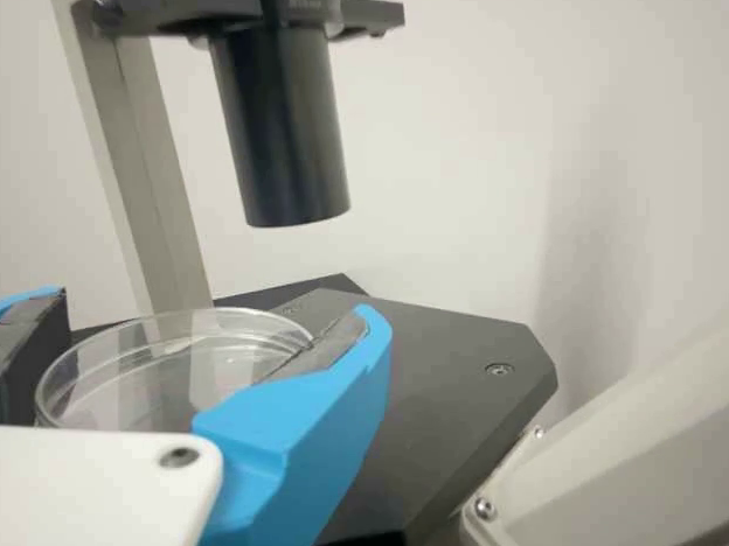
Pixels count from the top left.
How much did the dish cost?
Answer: Can't tell from the photo.
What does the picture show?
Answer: A gripper with blue, dark-padded fingers is around a clear round dish, near a dark platform with a black cylinder hanging above, against a pale wall.
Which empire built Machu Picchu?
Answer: The Inca Empire.
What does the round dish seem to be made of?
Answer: It seems to be made of clear plastic or glass.
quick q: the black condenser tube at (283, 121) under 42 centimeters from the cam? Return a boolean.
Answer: true
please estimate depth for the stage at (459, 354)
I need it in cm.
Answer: 24.6
